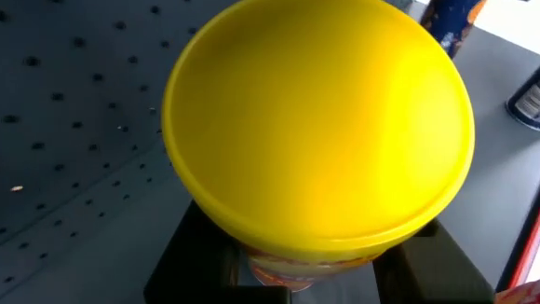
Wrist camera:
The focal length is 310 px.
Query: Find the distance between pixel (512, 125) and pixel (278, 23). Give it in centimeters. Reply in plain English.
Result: approx 41.6 centimetres
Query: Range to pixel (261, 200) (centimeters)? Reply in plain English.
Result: Close to 6.1 centimetres.
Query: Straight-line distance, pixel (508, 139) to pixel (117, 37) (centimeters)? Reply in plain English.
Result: The distance is about 41.4 centimetres.
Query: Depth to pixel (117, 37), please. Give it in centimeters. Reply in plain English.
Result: Around 19.3 centimetres.
